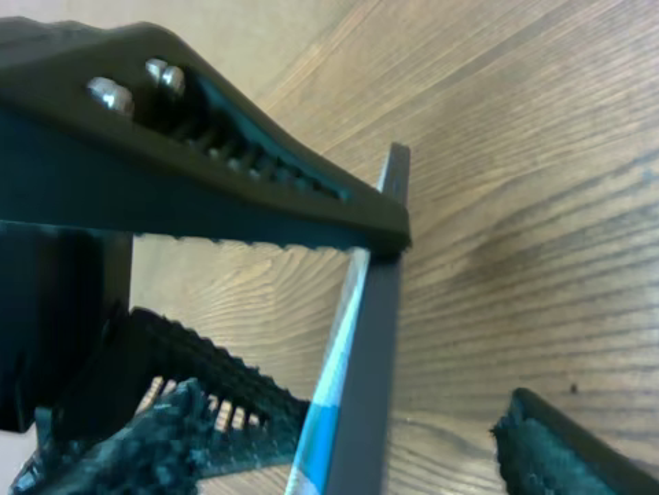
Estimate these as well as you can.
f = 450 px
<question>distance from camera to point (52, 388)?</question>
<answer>I'd estimate 12.9 cm.</answer>
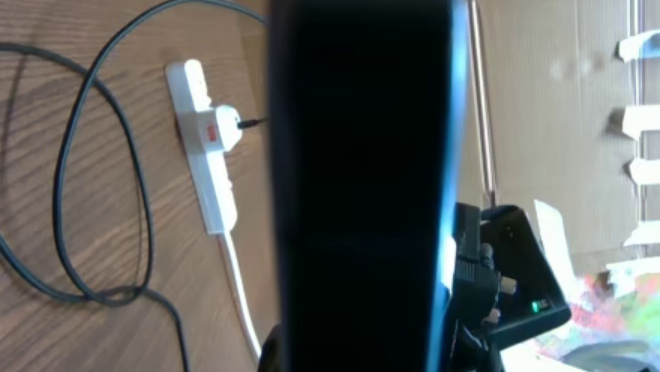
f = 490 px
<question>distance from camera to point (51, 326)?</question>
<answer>I'd estimate 31.2 cm.</answer>
